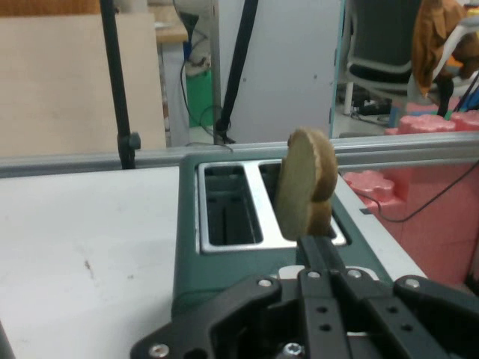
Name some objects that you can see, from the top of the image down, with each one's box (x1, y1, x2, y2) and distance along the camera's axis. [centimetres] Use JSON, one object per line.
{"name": "brown jacket", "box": [412, 0, 479, 96], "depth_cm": 148.4}
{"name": "black office chair", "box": [340, 0, 479, 105], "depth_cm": 172.2}
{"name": "wooden desk", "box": [149, 5, 190, 147], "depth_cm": 103.6}
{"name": "wooden desk", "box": [0, 13, 165, 156], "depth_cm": 96.7}
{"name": "bread slice", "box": [274, 128, 338, 240], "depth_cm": 30.8}
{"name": "green toaster", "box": [172, 148, 392, 317], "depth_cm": 42.5}

